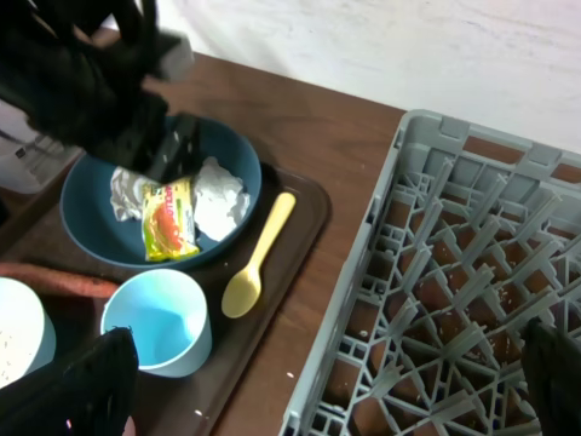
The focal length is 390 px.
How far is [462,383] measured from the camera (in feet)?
1.100

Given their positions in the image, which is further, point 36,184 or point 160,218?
point 36,184

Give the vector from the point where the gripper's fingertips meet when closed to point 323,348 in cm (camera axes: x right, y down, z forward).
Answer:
(1.6, 5.6, 17.8)

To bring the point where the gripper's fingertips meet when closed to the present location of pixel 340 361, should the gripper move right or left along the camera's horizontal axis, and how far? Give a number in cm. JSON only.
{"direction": "right", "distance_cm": 3.9}

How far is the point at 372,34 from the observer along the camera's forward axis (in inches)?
19.16

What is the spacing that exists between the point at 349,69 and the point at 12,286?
45.6cm

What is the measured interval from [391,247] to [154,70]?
28.3cm

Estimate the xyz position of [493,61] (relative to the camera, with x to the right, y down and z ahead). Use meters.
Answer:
(0.243, -0.188, 0.449)

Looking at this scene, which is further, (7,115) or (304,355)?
(7,115)

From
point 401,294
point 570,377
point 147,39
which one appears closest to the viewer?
point 570,377

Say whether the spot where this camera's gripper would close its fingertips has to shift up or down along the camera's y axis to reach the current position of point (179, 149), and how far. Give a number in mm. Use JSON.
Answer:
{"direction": "up", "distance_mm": 92}

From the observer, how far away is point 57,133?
11.71 inches

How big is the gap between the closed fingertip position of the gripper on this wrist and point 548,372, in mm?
51

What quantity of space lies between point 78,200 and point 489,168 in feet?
1.456

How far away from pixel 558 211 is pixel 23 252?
1.900ft

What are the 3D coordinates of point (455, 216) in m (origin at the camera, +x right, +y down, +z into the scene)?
(0.191, -0.002, 0.439)

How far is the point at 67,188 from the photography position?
16.44 inches

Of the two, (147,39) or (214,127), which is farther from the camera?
(214,127)

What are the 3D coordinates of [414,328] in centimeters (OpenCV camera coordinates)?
(11.9, 10.6, 36.8)

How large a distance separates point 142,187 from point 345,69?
312mm

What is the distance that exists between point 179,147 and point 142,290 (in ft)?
0.395

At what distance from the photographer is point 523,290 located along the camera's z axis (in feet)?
1.253

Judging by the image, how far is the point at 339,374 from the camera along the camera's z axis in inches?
13.81

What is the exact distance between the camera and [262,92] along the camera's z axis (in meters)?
0.576

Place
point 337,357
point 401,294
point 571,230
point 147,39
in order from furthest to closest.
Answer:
point 571,230 > point 401,294 > point 337,357 > point 147,39

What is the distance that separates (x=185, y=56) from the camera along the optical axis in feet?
1.174

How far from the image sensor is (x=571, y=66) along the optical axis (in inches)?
16.35
